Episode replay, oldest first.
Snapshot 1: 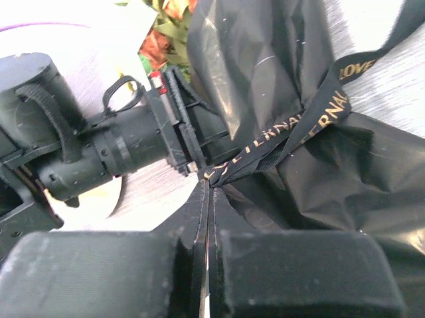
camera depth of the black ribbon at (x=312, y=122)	21.3 centimetres.
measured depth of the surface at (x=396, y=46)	23.6 centimetres.
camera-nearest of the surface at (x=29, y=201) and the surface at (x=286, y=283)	The surface at (x=286, y=283).
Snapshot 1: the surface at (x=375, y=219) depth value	22.8 centimetres.
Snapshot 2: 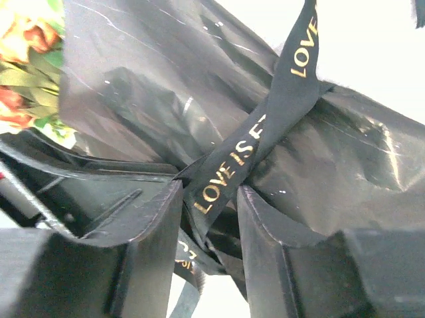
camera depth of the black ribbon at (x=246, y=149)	13.9 centimetres.
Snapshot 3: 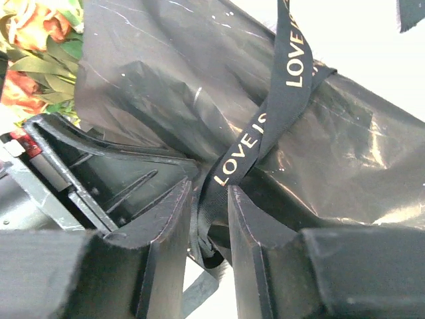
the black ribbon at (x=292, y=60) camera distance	15.1 centimetres.
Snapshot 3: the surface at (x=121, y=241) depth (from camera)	6.9 centimetres.
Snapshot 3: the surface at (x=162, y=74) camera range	19.8 centimetres.
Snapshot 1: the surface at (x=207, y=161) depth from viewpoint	24.5 centimetres.
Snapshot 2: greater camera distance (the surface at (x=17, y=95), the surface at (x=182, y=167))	The surface at (x=17, y=95).
